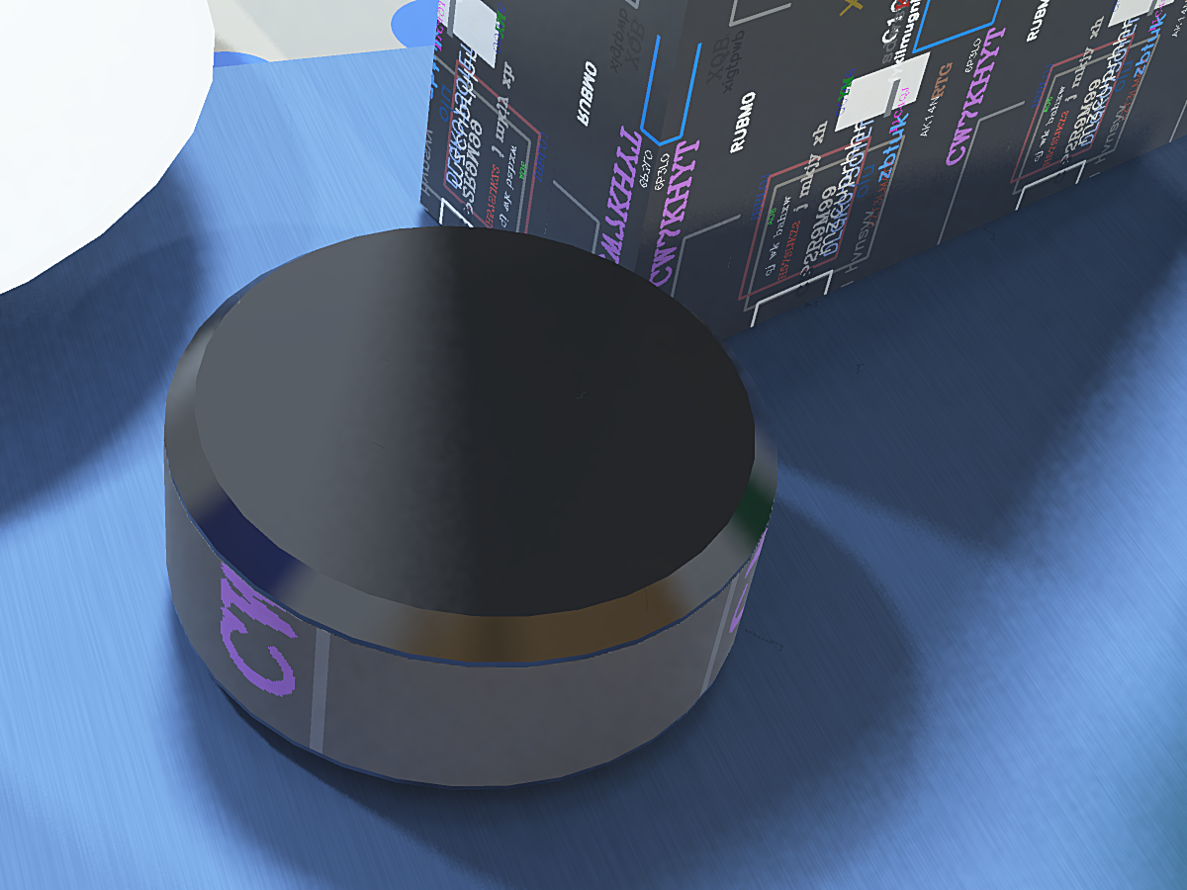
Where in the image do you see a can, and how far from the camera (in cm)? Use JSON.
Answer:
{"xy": [463, 505], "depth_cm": 25.4}

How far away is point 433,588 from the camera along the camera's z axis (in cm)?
24.3

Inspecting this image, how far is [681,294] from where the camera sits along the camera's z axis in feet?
1.050

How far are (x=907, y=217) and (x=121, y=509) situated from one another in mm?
149

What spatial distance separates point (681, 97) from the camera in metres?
0.286

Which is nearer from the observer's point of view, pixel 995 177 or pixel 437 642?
pixel 437 642

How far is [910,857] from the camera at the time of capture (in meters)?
0.267

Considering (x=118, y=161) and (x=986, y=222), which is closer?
(x=118, y=161)

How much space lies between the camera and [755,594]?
29.7cm

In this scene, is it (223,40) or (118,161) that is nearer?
(118,161)

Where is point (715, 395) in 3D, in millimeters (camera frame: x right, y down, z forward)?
(17, -7, 276)

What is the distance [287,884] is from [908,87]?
165mm

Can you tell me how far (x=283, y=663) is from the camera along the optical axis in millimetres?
251

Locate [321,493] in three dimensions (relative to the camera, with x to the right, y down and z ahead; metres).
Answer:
(-0.035, 0.006, 0.252)

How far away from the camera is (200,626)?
26.4 centimetres

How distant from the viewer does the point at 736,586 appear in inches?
10.30

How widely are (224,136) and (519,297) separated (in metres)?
0.101

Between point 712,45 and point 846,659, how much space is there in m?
0.092
